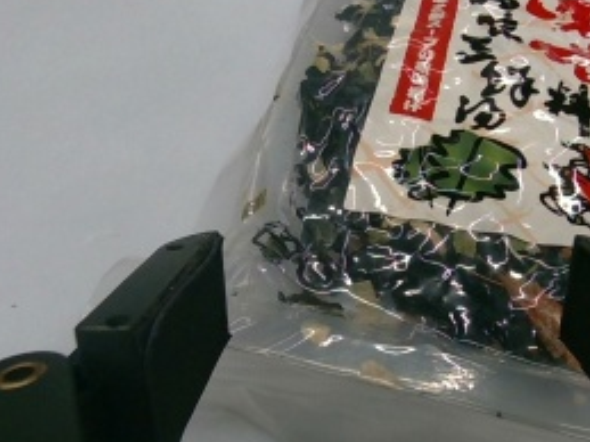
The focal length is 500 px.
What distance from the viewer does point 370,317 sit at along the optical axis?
124 millimetres

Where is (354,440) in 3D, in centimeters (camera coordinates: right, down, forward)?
(1.6, 5.7, 12.5)

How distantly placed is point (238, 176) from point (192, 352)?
0.315ft

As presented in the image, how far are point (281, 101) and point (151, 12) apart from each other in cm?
9.3

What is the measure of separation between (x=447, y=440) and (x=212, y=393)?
6.4 centimetres

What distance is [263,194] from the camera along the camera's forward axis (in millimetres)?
150

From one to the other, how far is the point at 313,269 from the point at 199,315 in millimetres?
49

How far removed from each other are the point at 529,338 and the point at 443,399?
0.027 meters

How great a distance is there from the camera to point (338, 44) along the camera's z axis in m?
0.171

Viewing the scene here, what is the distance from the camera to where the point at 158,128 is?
0.188 meters

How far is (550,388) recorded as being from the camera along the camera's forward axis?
0.113m

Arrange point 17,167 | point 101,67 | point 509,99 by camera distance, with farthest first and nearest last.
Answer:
point 101,67 > point 17,167 > point 509,99

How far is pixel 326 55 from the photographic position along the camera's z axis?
0.555 feet

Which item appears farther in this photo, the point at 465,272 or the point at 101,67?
the point at 101,67

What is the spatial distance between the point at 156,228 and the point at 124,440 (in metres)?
0.101

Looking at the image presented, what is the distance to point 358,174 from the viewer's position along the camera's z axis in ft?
0.459

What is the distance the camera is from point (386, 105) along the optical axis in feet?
0.496

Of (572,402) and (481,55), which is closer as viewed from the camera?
(572,402)

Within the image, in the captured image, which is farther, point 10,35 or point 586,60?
point 10,35

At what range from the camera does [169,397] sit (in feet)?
0.247

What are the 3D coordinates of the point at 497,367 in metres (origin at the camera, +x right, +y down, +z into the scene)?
(0.050, 0.036, 0.115)

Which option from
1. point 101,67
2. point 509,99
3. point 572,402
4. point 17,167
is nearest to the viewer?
point 572,402

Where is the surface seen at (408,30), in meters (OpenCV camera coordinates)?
(0.039, -0.065, 0.168)
